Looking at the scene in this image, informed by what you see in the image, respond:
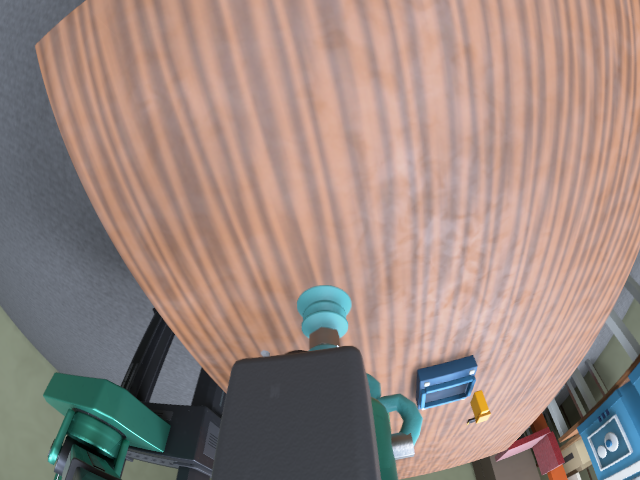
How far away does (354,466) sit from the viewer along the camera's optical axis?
0.039 metres

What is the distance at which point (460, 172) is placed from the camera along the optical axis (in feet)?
0.923

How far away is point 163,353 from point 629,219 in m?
1.480

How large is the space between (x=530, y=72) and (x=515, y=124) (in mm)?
62

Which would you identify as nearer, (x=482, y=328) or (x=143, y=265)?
(x=143, y=265)

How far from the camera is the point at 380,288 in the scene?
0.365 m

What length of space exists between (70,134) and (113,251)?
1.338m

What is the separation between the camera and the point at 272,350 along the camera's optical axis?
1.420 feet

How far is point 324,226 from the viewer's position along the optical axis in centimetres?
31.6

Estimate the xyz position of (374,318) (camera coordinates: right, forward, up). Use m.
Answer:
(0.076, 0.395, -0.109)

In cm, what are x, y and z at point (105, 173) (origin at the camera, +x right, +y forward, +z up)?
(-24.9, 27.3, 7.7)

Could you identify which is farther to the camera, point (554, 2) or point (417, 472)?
point (417, 472)

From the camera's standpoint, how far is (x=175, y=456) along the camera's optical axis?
54.8 cm

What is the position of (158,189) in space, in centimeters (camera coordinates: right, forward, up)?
(-17.8, 28.7, 5.6)

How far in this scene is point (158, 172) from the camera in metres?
0.277

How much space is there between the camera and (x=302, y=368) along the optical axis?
0.196ft

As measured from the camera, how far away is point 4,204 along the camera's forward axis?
3.613ft

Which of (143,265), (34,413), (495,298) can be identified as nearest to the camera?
(143,265)

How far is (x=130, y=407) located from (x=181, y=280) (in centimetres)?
46.6

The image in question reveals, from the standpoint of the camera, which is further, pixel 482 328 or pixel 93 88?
pixel 482 328

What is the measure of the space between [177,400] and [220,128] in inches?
108.11

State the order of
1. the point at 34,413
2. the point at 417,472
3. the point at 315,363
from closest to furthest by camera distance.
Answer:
the point at 315,363 → the point at 417,472 → the point at 34,413

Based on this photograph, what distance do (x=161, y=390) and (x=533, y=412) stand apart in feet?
8.668
